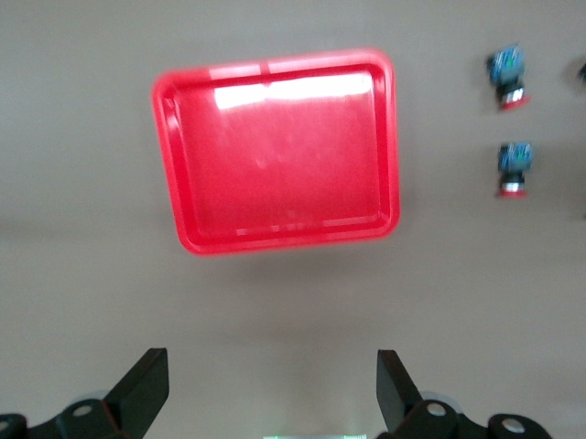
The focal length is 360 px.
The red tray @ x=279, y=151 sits 15.7 in from the gripper's fingertips.
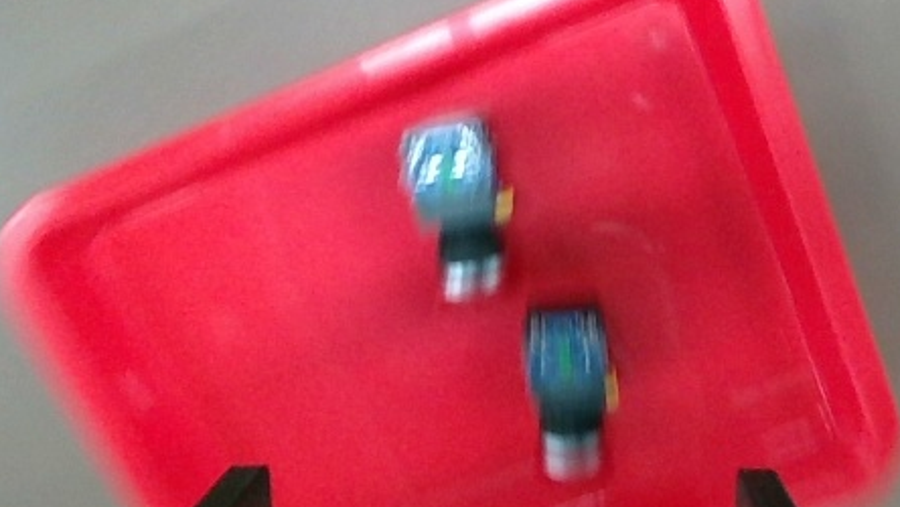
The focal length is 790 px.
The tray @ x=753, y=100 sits 7.9 in from the gripper's fingertips.
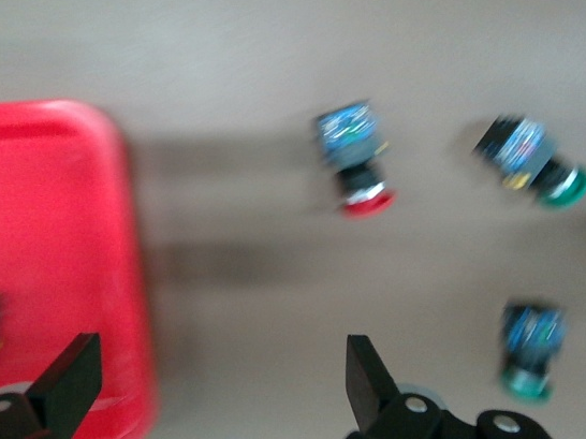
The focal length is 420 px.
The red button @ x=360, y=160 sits 6.8 in from the gripper's fingertips.
